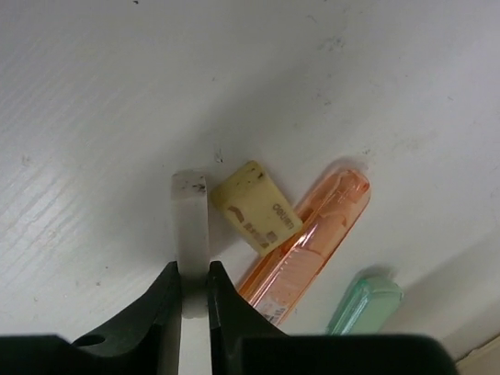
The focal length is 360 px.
Q1. How far does the orange translucent pen-like case at (319,230) lie from the point of view of this shot? (Unit: inches) Round it. Just the number.
A1. 6

Q2. Give the pixel coordinates of the thin white strip.
A2. (190,203)

Q3. Where in the image can you see the cream eraser?
A3. (258,208)

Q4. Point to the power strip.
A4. Not found

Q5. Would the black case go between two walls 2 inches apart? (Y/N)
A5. Not in view

